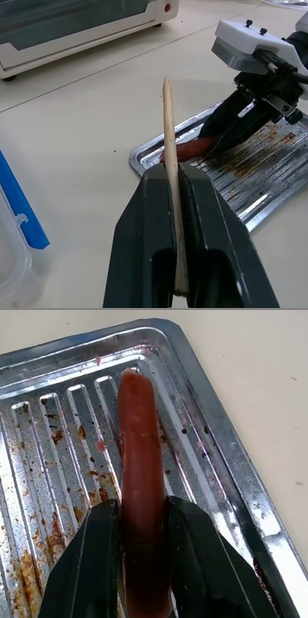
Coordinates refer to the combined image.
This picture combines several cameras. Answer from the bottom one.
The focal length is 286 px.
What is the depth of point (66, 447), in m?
0.12
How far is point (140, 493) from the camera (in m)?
0.09
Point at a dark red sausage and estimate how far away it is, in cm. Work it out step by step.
Location: (140, 440)
Opposite edges: (121, 498), (165, 496)
Size in pixels = √((165 - 121)² + (498 - 496)²) = 44 px
Physical size ≈ 1.4 cm
Depth = focal length · physical size / size in pixels = 286 · 1.4 / 44 = 9.1 cm
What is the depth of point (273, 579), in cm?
9.6
